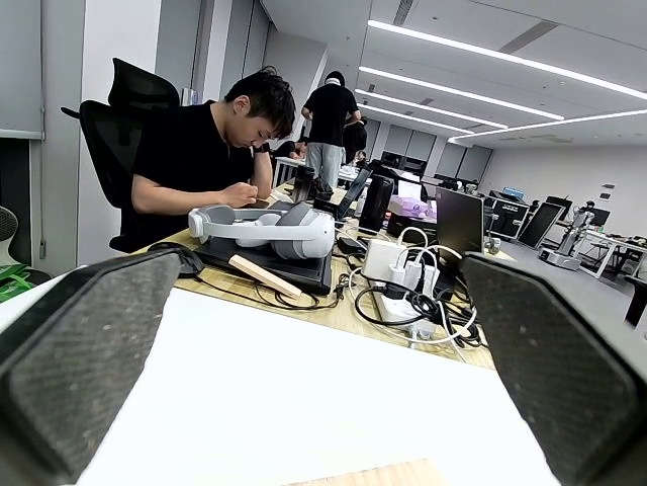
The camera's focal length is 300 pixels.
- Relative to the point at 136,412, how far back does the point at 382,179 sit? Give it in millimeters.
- approximately 871 millimetres
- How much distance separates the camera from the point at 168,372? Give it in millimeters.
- approximately 291 millimetres
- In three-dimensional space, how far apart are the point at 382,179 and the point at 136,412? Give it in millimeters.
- approximately 1023 millimetres
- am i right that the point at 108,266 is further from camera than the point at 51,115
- no
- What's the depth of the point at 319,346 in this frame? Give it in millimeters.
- approximately 385 millimetres
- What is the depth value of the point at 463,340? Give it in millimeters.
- approximately 492 millimetres
